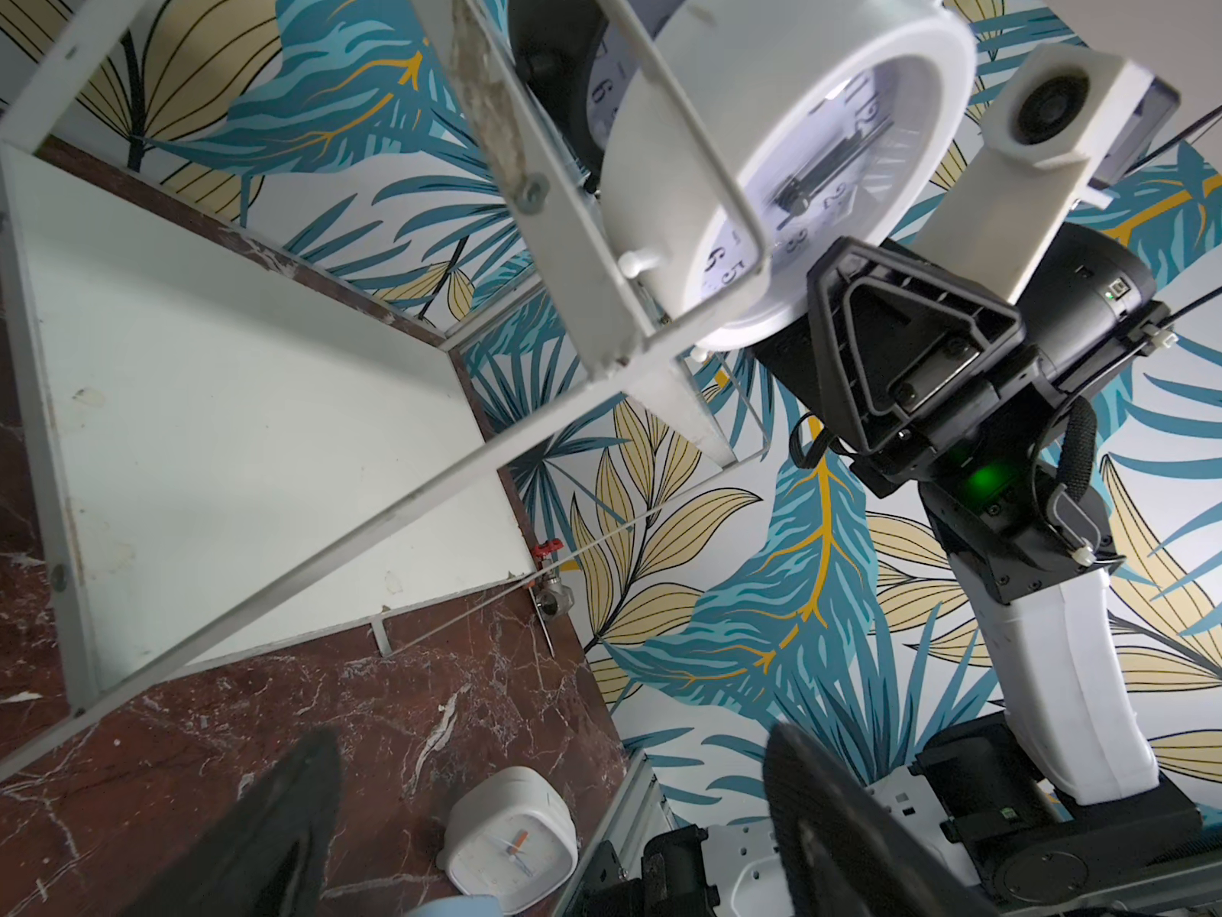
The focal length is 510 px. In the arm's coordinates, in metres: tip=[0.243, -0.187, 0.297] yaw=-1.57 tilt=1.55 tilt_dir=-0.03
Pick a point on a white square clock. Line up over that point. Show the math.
White square clock: at (509, 842)
Where the gripper would land: below the image
Error right in the image: about 0.268 m
Error up in the image: about 0.155 m
Image right, in the arm's axes = (cos(yaw), sin(yaw)) = (cos(-1.57), sin(-1.57)) = (0.001, -1.000)
Image up, in the arm's axes = (-sin(yaw), cos(yaw)) = (1.000, 0.001)
Move = error right * image right + error up * image up = 0.268 * (0.001, -1.000) + 0.155 * (1.000, 0.001) = (0.155, -0.268) m
Goal = tip + move = (0.243, -0.187) + (0.155, -0.268) = (0.398, -0.455) m
Distance to move = sqrt(0.155^2 + (-0.268)^2) = 0.310 m
Already lined up (within 0.02 m)? 0.310 >= 0.02, so no
